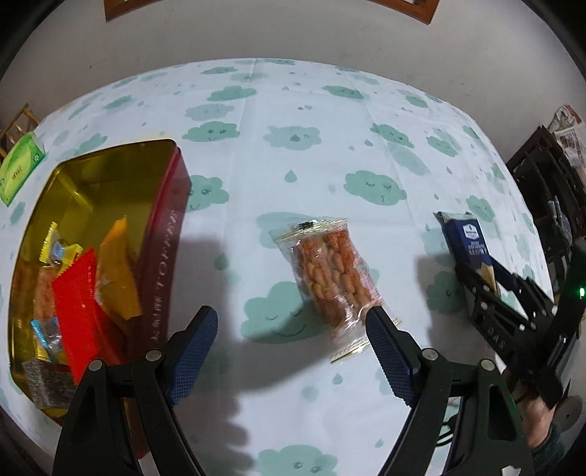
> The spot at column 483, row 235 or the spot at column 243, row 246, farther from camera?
The spot at column 483, row 235
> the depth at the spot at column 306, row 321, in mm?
155 mm
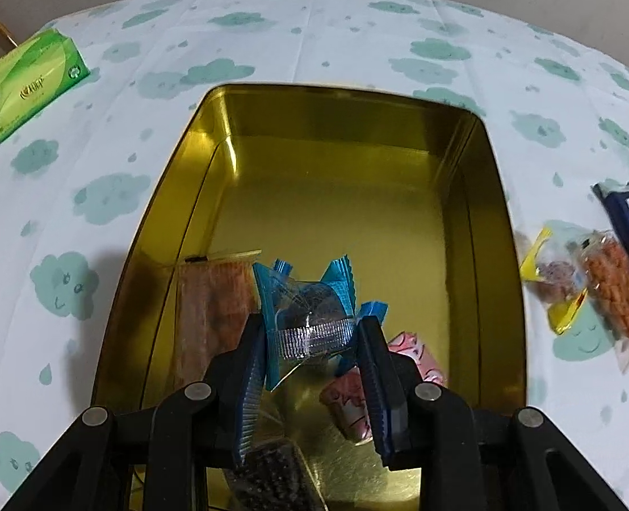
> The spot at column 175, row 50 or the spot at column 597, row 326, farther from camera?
The spot at column 175, row 50
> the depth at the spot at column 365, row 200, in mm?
216 mm
